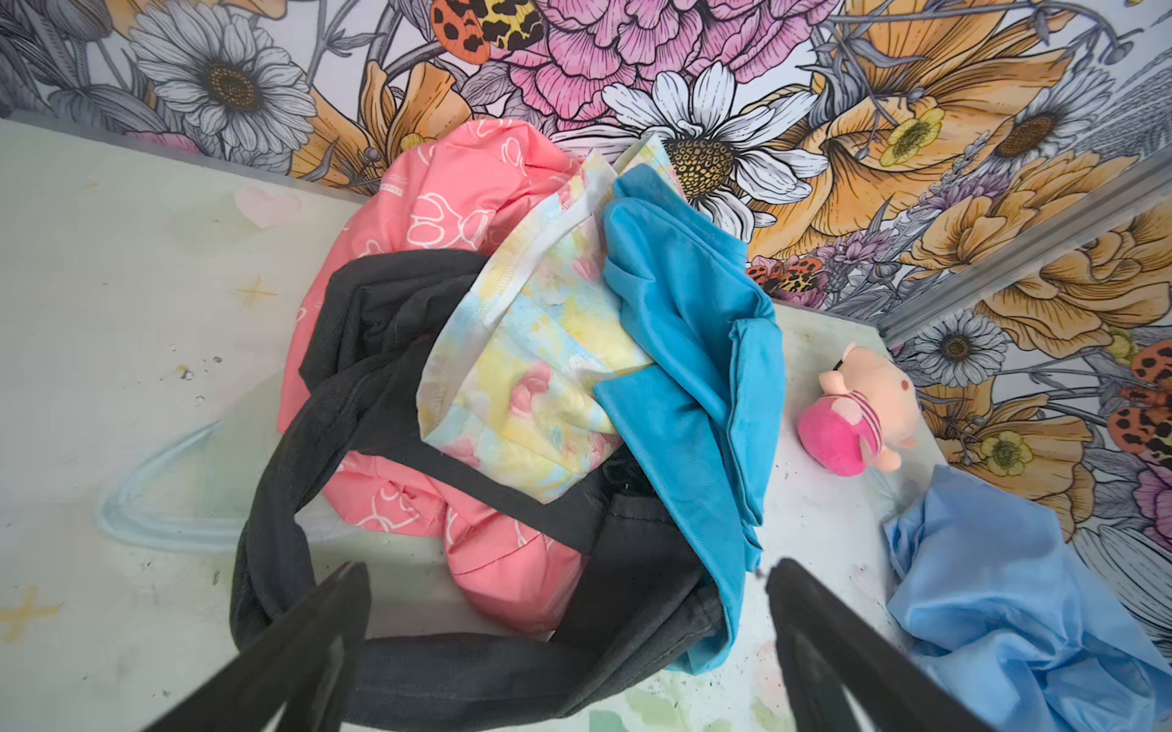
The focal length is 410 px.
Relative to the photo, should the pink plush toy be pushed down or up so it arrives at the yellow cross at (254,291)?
up
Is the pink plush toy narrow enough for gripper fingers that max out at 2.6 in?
no
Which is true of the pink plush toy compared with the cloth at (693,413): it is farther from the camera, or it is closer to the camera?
farther
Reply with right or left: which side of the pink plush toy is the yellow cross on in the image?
left
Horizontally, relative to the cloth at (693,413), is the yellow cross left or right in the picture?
left
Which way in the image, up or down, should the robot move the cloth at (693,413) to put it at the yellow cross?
up
